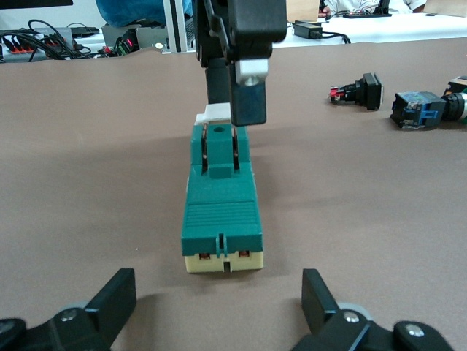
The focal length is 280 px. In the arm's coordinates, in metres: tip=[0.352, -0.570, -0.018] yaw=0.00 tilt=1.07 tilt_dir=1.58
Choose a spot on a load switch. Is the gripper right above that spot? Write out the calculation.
Load switch: pixel (222, 211)
Spot straight below the gripper: (218, 285)
Error right in the picture ≈ 0.004 m
Error up in the picture ≈ 0.021 m
Picture right, in the arm's axes = (cos(yaw), sin(yaw)) = (cos(0.00), sin(0.00)) = (1.000, 0.000)
Picture up, in the arm's axes = (-sin(yaw), cos(yaw)) = (0.000, 1.000)
Move = error right · picture right + error up · picture up = 0.004 · (1.000, 0.000) + 0.021 · (0.000, 1.000) = (0.004, 0.021) m
Target = tip + move = (0.352, -0.570) + (0.004, 0.021) = (0.356, -0.549) m
Length of the move = √(0.004² + 0.021²) = 0.021 m
Lined up (within 0.02 m)? 0.021 ≥ 0.02, so no
